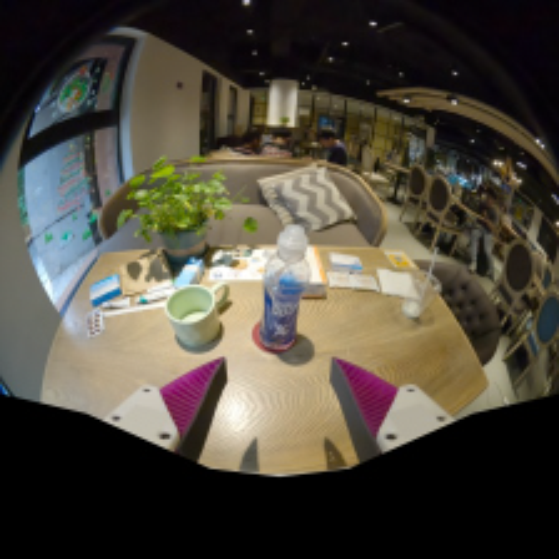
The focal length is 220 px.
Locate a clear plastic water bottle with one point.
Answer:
[285,288]

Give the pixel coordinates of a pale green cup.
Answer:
(193, 315)

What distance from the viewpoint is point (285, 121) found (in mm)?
3872

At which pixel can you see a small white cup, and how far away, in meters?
(420, 298), 0.457 meters

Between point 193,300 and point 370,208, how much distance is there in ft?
3.96

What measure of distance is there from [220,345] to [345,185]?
1.37 metres

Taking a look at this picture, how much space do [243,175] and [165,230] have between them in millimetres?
1072

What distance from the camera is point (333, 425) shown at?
0.982 ft

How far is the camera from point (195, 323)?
36.3 centimetres

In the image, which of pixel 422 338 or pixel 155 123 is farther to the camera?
pixel 155 123

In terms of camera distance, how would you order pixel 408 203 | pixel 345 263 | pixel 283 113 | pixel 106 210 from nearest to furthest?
pixel 345 263
pixel 106 210
pixel 408 203
pixel 283 113

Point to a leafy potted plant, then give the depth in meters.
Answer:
(175, 205), 0.491 meters

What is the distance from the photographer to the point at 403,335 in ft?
1.50

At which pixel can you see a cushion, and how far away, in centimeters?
[305,195], 130.5 centimeters

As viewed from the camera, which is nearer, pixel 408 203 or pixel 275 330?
pixel 275 330

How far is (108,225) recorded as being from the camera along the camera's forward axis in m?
1.03

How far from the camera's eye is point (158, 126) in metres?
1.52

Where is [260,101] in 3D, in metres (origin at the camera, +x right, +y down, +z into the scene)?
(-0.534, -4.707, 4.310)

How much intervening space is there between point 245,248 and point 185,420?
0.64 m

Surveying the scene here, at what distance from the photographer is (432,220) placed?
2284mm

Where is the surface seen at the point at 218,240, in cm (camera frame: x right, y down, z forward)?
(-33.7, -20.2, 113.3)

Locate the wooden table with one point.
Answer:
(325, 388)

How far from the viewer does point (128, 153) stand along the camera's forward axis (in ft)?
4.04
